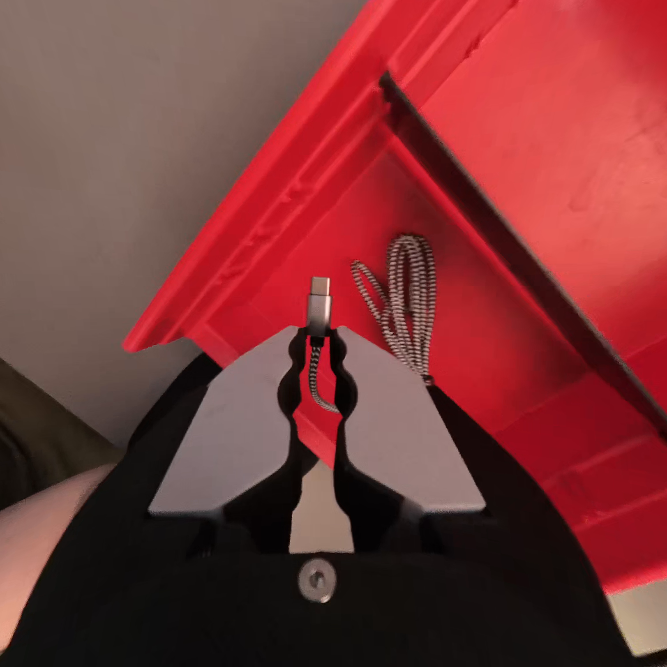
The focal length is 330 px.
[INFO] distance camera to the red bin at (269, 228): 0.145 m
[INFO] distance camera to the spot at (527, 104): 0.168 m
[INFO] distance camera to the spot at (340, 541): 0.296 m
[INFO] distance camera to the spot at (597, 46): 0.157 m
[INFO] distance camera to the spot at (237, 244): 0.136 m
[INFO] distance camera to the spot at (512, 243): 0.131 m
